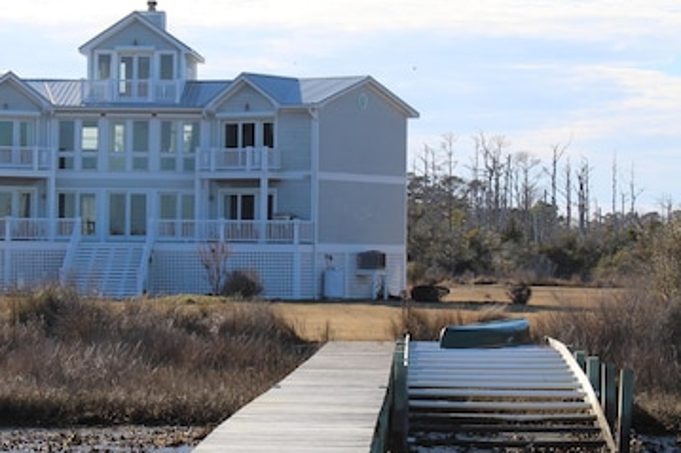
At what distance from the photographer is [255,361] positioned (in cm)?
3117

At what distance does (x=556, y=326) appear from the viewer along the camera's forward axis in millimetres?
33582

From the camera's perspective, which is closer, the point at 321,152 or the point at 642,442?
the point at 642,442

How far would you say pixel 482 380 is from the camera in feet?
87.8

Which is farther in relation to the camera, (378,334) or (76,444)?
(378,334)

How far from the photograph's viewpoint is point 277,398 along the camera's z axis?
71.5 ft

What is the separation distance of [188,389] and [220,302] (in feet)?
43.8

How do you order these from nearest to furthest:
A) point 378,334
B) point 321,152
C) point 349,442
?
1. point 349,442
2. point 378,334
3. point 321,152

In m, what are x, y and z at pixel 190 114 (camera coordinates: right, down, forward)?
(-5.43, -4.05, 60.63)

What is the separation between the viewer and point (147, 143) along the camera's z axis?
61016 mm

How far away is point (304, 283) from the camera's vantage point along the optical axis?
5840 cm

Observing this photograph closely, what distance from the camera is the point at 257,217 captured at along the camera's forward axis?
59544 millimetres

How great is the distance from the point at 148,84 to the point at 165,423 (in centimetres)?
3580

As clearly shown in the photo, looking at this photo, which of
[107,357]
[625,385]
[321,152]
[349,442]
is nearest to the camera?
[349,442]

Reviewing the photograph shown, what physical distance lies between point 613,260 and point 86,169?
25.0 metres

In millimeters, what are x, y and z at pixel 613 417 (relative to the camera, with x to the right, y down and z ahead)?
(3846, 2698, 24049)

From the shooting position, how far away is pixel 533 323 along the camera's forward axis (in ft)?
116

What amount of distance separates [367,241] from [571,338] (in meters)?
28.7

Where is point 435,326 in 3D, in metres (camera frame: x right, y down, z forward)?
(2.04, 2.16, 36.44)

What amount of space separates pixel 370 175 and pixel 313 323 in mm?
20548

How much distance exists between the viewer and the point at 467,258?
78.4 metres

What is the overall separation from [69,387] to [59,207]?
112 feet

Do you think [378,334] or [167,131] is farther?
[167,131]
